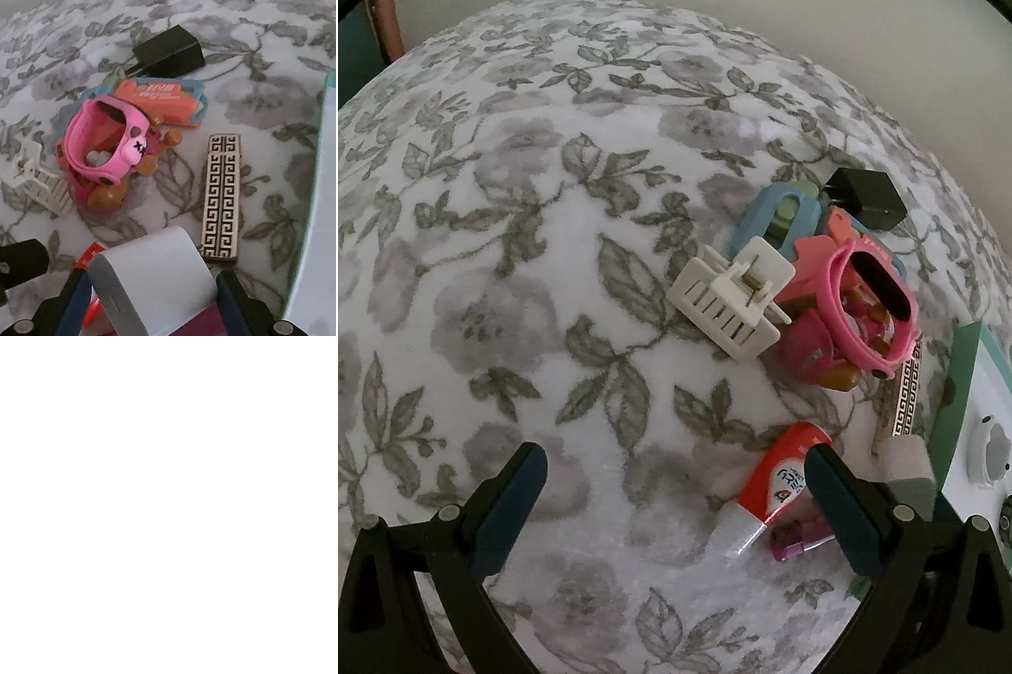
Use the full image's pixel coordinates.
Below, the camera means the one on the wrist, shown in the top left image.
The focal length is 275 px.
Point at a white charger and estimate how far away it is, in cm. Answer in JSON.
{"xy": [154, 286], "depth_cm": 9.8}
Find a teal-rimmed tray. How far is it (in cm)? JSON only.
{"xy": [319, 154], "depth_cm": 12.6}
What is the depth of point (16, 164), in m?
0.176
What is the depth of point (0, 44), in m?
0.432
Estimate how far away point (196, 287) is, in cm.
10.3
